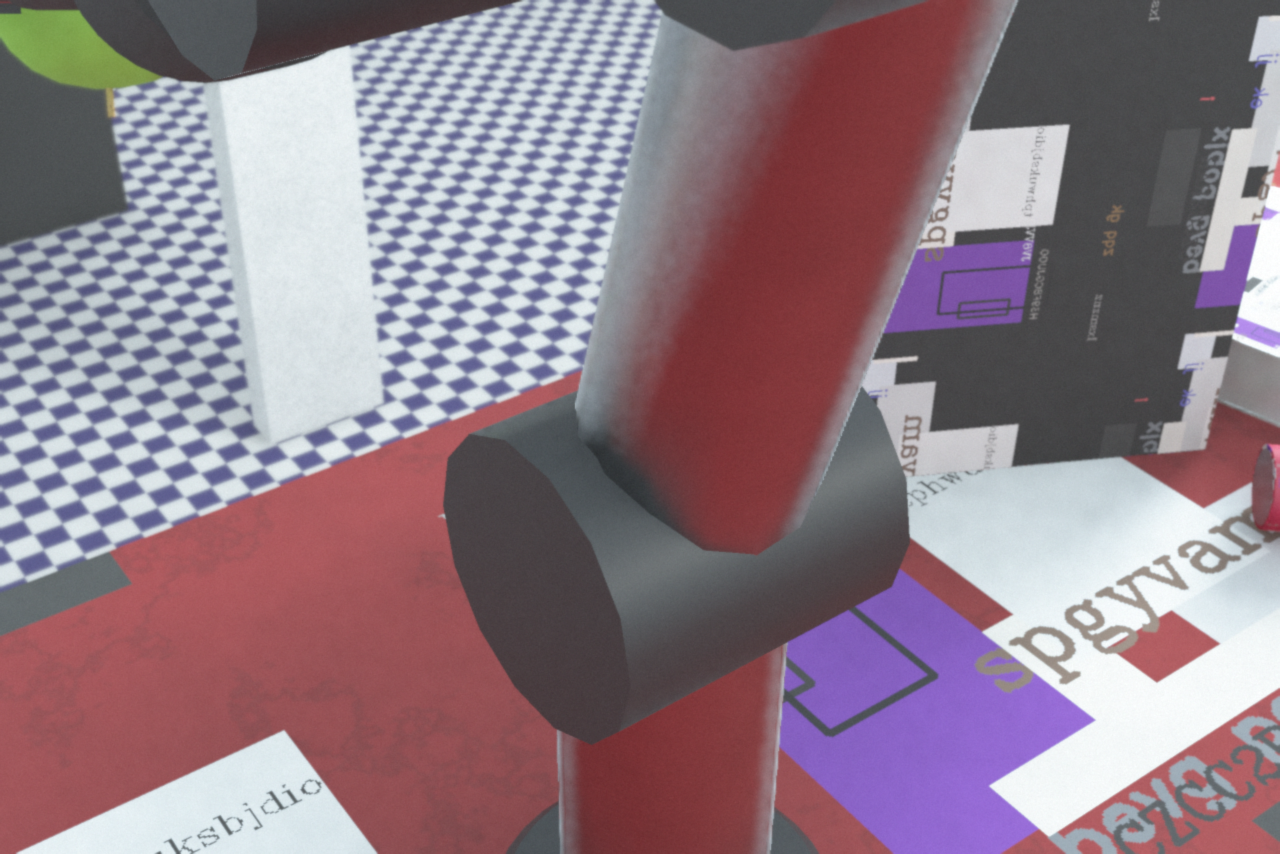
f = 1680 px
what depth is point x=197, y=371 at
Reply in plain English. Point x=197, y=371 appears at a camera distance of 229.7 centimetres.
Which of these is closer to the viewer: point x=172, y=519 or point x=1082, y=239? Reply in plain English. The nearer to the camera, of point x=172, y=519 and point x=1082, y=239, is point x=1082, y=239.
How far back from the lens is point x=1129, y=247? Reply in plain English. From the lens, point x=1129, y=247 is about 62.9 centimetres away.
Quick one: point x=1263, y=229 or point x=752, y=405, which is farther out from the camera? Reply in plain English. Comparing point x=752, y=405 with point x=1263, y=229, the object at greater depth is point x=1263, y=229.
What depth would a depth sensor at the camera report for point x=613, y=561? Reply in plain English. From the lens, point x=613, y=561 is about 33.8 centimetres away.
